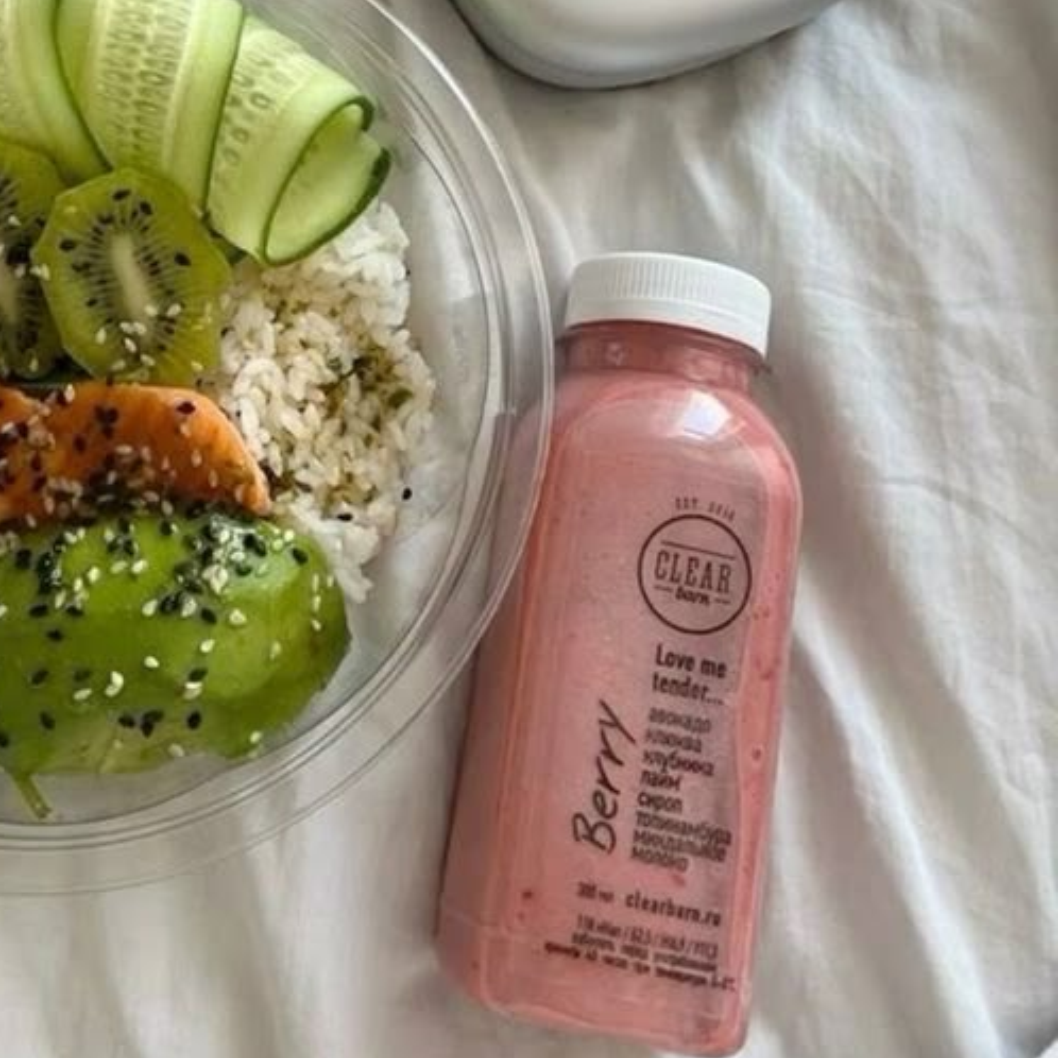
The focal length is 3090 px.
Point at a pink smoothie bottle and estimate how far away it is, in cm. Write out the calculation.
Pixel: (632, 676)
Edge pixels: (593, 1027), (683, 262)
Size in the image = sqrt((683 - 593)^2 + (1027 - 262)^2) = 770 px
True size ≈ 15.0 cm
Depth = focal length * true size / size in the image = 3090 * 15.0 / 770 = 60.2 cm
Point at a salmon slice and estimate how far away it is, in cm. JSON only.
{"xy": [9, 470], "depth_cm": 57.9}
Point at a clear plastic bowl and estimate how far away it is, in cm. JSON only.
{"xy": [411, 572], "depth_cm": 61.7}
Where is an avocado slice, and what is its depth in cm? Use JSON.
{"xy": [103, 646], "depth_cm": 56.5}
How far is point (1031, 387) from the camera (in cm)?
64.6
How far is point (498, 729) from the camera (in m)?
0.609
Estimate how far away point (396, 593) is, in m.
0.617
